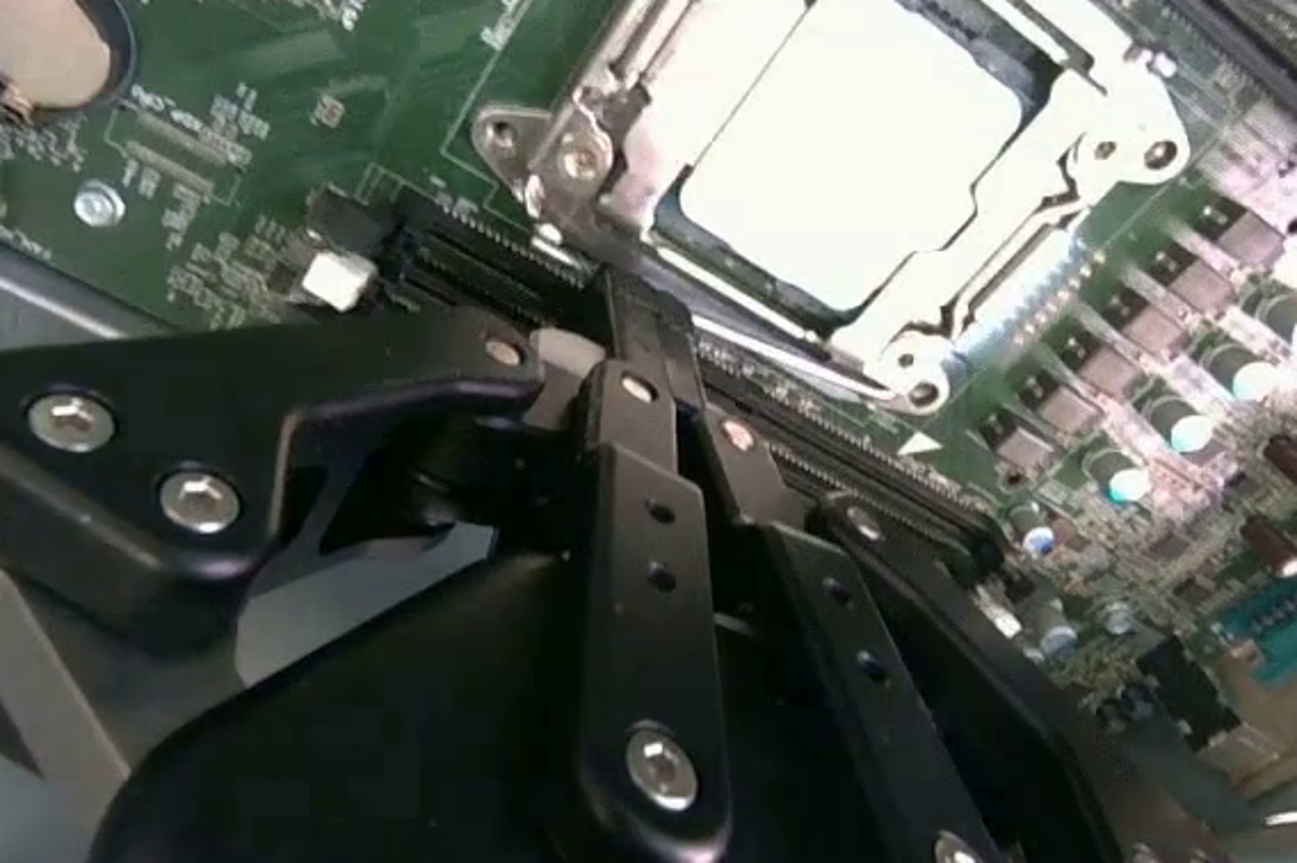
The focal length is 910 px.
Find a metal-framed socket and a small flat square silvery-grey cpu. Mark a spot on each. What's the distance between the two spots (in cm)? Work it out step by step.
Metal-framed socket: at (590, 151), depth ~ 14.5 cm
Small flat square silvery-grey cpu: at (864, 142), depth ~ 14.2 cm
Offset in the image plane ~ 4.3 cm
Depth offset = 14.5 - 14.2 = 0.3 cm
Straight-line distance = sqrt(offset in the image plane**2 + depth offset**2) = sqrt(4.3**2 + 0.3**2) = 4.3 cm
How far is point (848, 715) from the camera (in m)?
0.078
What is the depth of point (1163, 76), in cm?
13.9
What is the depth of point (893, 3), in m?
0.131
